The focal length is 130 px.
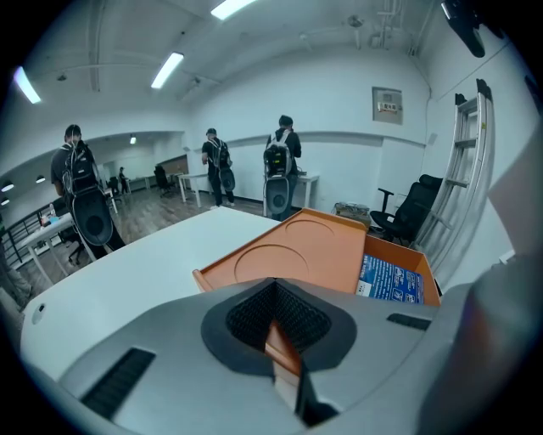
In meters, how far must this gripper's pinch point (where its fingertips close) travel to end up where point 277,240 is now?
0.074

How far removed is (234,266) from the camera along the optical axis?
5.20 inches

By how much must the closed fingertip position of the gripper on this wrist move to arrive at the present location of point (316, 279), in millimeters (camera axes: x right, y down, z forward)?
(35, 11, 8)

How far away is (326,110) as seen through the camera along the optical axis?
5.169ft

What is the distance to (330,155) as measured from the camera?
1.861m

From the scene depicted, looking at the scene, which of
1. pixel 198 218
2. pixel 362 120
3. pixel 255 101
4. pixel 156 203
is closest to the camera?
pixel 198 218

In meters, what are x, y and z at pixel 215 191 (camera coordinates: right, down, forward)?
(-1.099, -0.465, 2.320)

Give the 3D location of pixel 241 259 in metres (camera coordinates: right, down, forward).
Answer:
(-0.037, 0.051, 0.144)

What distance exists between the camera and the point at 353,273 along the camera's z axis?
0.121m

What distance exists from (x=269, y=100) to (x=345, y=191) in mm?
2140

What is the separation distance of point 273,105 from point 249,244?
8.795 feet

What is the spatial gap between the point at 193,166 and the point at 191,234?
4.265m

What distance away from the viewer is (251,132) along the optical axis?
2.320 m

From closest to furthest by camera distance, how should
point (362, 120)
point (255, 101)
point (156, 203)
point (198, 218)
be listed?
point (198, 218) < point (362, 120) < point (255, 101) < point (156, 203)

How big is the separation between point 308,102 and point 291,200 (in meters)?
1.665

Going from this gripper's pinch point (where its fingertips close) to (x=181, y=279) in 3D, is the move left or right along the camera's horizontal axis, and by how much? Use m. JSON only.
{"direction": "left", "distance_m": 0.166}

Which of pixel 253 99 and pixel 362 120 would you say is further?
pixel 253 99

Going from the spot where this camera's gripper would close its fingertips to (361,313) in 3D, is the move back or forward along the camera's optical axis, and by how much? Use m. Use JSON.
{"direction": "back", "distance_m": 0.064}

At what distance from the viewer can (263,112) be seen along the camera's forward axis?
6.711 ft

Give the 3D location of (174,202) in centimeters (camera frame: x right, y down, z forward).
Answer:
(-270.0, -36.1, 299.5)

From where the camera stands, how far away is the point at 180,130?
2.907 metres

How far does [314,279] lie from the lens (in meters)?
0.119

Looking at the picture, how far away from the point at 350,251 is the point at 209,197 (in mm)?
3686

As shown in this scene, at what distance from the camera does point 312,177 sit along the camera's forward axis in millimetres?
1793

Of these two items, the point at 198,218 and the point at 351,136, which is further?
the point at 351,136

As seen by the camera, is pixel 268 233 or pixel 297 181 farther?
pixel 297 181

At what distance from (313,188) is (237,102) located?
8.046 feet
